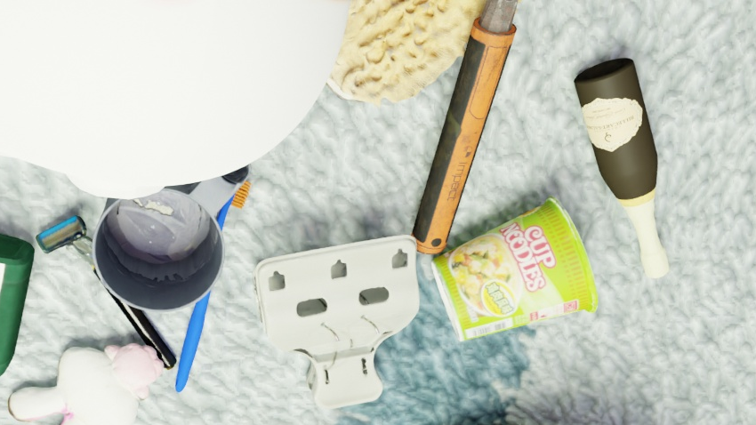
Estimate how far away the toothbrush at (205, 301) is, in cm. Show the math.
Opposite edges: (243, 182), (177, 391)
Actual span across the line of sight ≈ 17.1 cm
Span in the image = √((243 - 177)² + (391 - 182)²) = 219 px
Focal length ≈ 820 px
Distance from the camera = focal length × actual span / span in the image = 820 × 17.1 / 219 = 64.0 cm
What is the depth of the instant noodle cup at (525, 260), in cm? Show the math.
Opposite edges: (442, 301), (584, 249)
Actual span across the line of sight ≈ 12.0 cm
Span in the image = √((584 - 442)² + (301 - 249)²) = 151 px
Distance from the camera = focal length × actual span / span in the image = 820 × 12.0 / 151 = 65.2 cm
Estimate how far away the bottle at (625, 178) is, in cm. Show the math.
Opposite edges: (601, 63), (657, 278)
Actual span across the line of sight ≈ 18.0 cm
Span in the image = √((657 - 601)² + (278 - 63)²) = 222 px
Distance from the camera = focal length × actual span / span in the image = 820 × 18.0 / 222 = 66.5 cm
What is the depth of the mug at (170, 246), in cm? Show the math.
Opposite edges: (106, 288), (247, 168)
Actual span across the line of sight ≈ 12.8 cm
Span in the image = √((247 - 106)² + (288 - 168)²) = 185 px
Distance from the camera = focal length × actual span / span in the image = 820 × 12.8 / 185 = 56.7 cm
